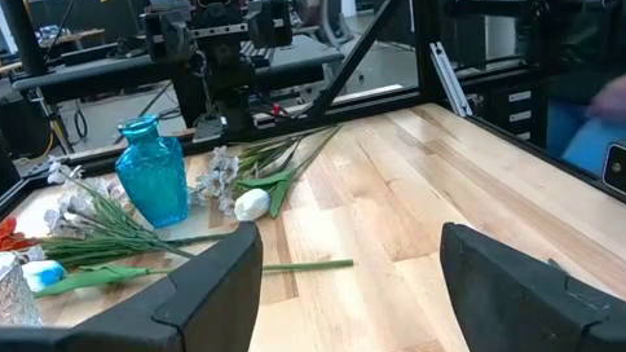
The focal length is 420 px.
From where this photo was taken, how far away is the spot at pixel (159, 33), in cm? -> 52.6 cm
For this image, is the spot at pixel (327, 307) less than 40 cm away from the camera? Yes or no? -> yes
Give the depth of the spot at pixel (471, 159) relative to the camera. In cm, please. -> 53.5 cm
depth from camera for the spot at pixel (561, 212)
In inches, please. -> 15.8 in
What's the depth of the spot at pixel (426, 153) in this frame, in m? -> 0.580 m
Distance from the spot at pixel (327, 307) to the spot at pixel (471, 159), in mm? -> 300 mm
